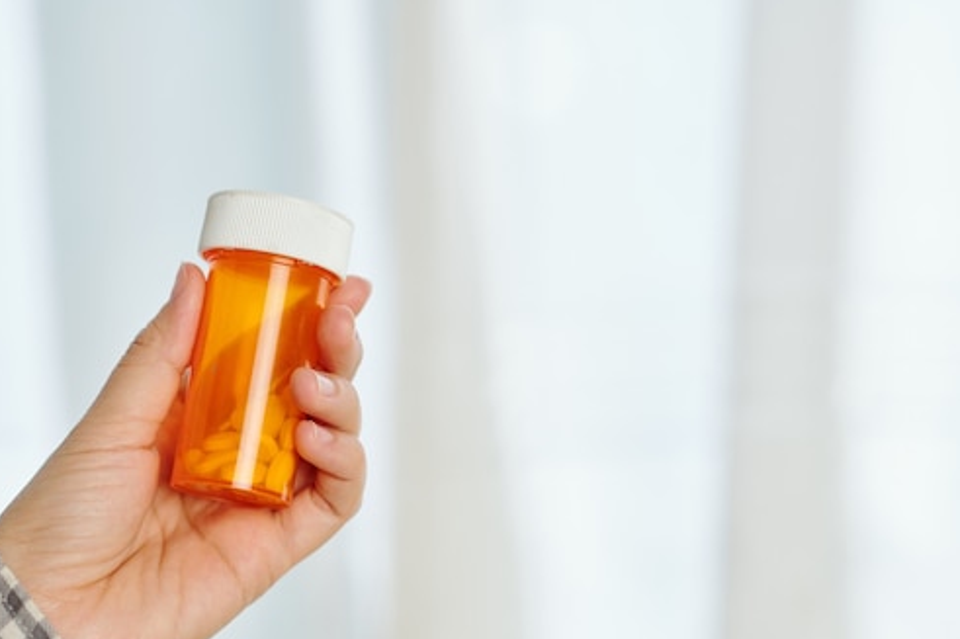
<question>Along its longest axis, how long is the orange pill bottle @ (255, 344), in mm?</question>
<answer>Approximately 77 mm</answer>
<question>What's the spatial distance between the orange pill bottle @ (255, 344) and the white bottle cap @ (276, 227), in mm?</question>
<answer>Approximately 31 mm</answer>
<question>How long is the white bottle cap @ (276, 227), as best you can tell, in mm?</question>
<answer>Approximately 36 mm</answer>
